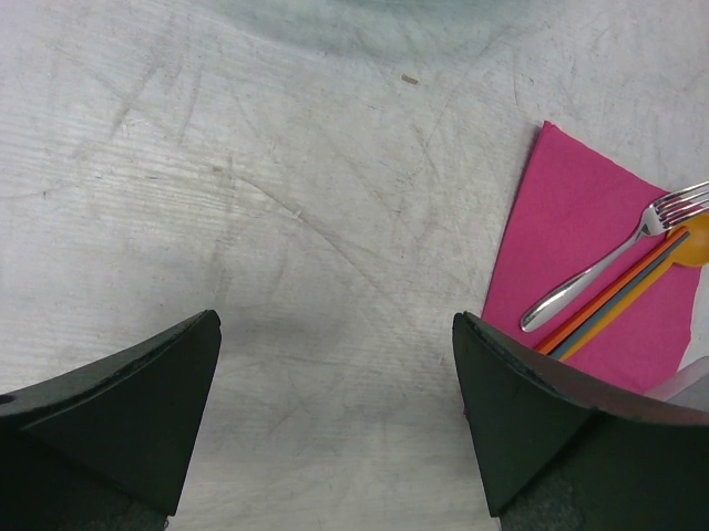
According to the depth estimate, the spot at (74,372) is 9.2cm from the camera.
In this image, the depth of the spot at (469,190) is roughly 27.3cm.
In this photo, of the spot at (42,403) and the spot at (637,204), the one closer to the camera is the spot at (42,403).
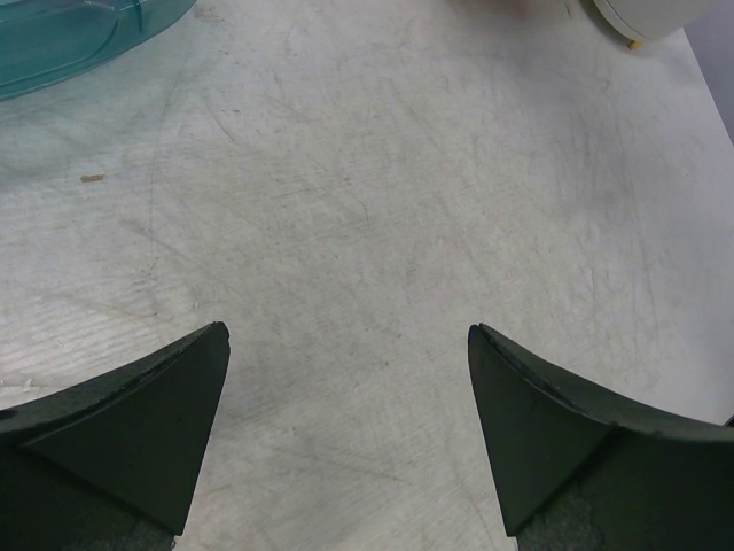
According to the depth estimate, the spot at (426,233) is 32.0cm from the camera.
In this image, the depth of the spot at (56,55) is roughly 17.0cm.
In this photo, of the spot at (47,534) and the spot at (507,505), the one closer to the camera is the spot at (47,534).
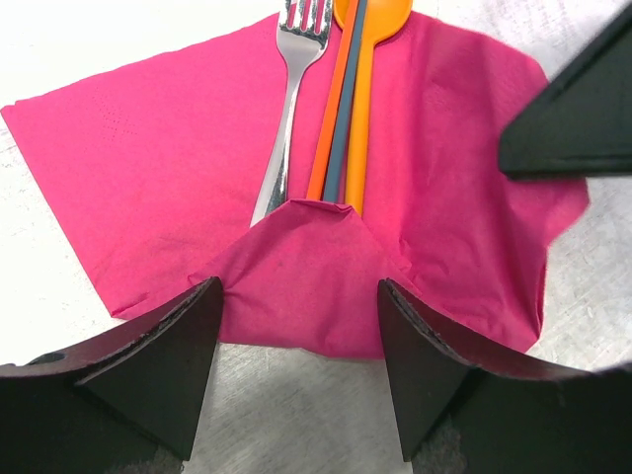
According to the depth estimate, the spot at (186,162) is 16.7cm from the camera.
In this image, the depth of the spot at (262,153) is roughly 17.3cm.
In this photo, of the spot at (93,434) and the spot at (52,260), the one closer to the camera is the spot at (93,434).
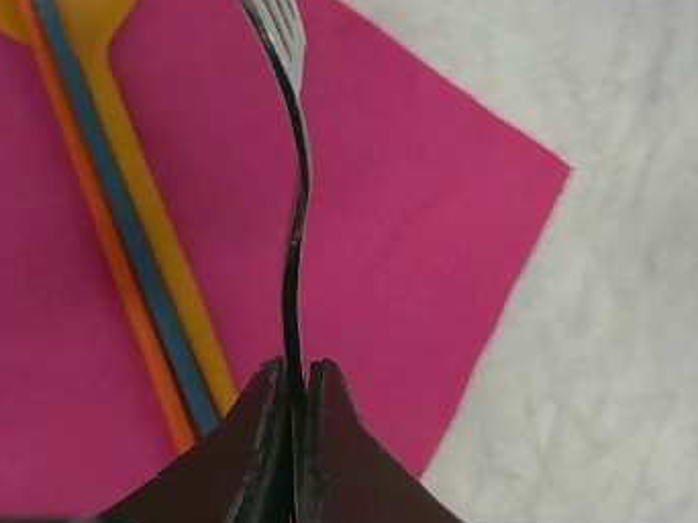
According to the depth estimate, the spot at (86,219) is 21.2cm from the camera.
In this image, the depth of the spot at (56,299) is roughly 21.3cm.
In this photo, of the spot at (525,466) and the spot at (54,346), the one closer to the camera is the spot at (54,346).
